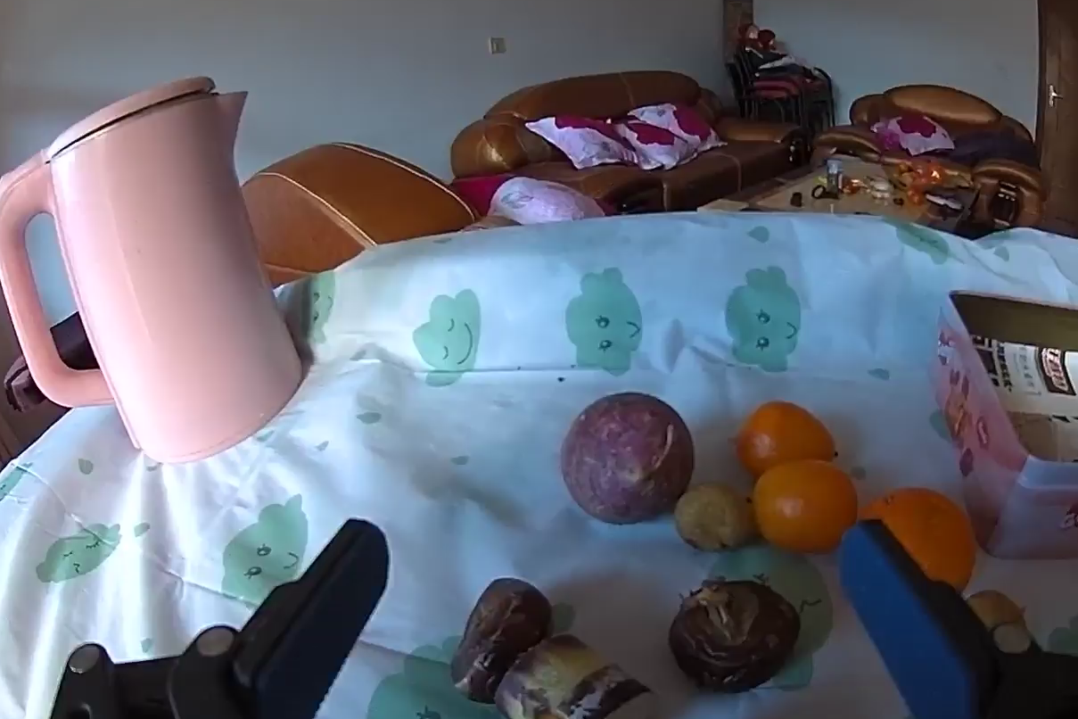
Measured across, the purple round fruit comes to 49 mm.
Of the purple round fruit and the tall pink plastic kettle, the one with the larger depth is the tall pink plastic kettle.
